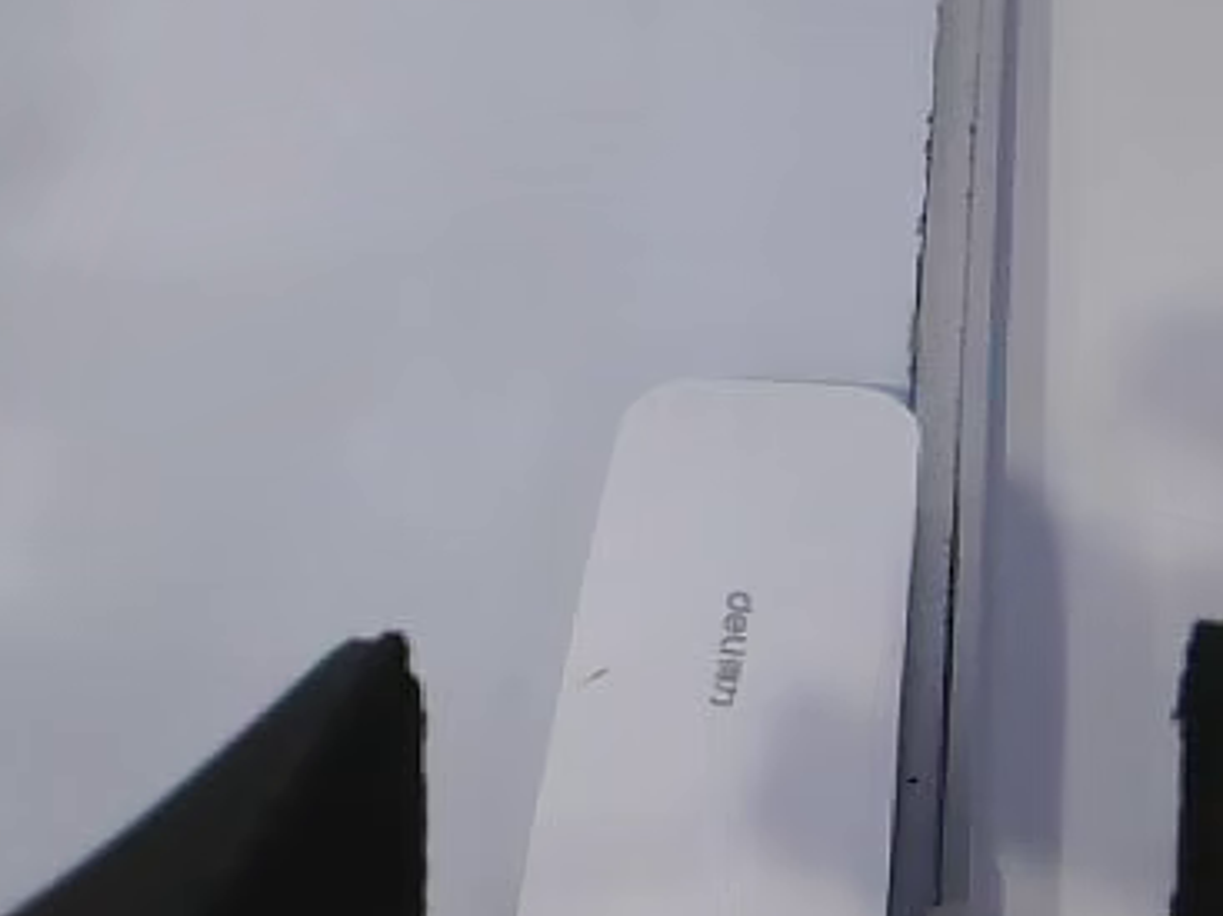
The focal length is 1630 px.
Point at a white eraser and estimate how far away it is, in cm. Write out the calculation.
Pixel: (728, 721)
Endpoints: (557, 699), (898, 733)
Span in the image = √((898 - 557)² + (733 - 699)²) = 343 px
Physical span ≈ 6.2 cm
Distance = focal length · physical span / span in the image = 1630 · 6.2 / 343 = 29.5 cm
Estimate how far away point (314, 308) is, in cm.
38.9
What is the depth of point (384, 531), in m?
0.35
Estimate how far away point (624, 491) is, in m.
0.33
